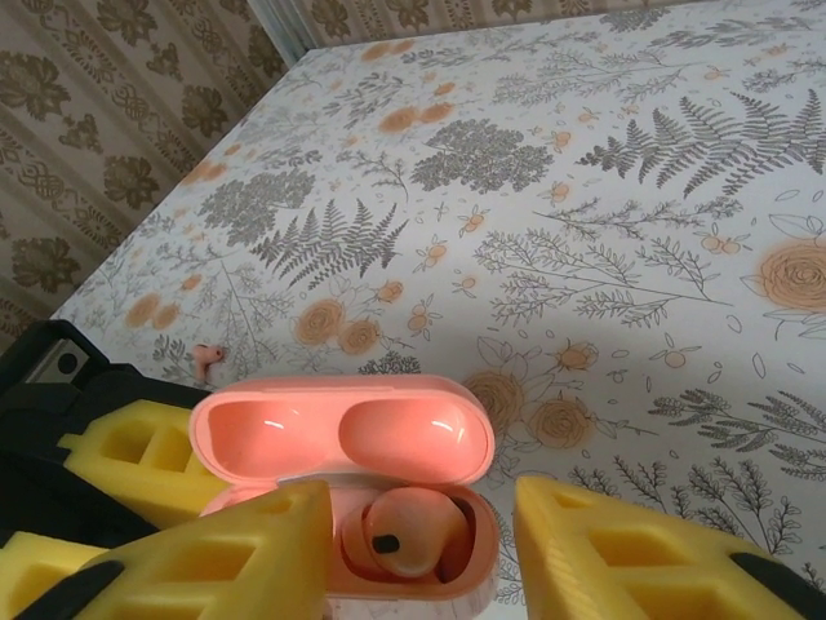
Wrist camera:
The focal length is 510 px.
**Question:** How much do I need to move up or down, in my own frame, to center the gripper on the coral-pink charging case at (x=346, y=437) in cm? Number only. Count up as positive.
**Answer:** 1

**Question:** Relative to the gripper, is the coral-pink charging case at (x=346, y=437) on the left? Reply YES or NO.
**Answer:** YES.

